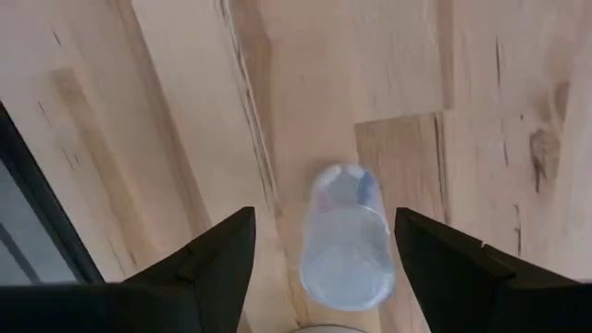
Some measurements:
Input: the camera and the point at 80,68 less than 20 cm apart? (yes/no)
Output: Yes.
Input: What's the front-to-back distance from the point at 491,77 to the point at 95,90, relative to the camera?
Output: 2.8 cm.
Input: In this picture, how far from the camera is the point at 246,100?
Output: 14.3 cm.
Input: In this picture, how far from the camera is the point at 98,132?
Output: 16.1 cm.
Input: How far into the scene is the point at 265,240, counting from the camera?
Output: 17.3 cm.
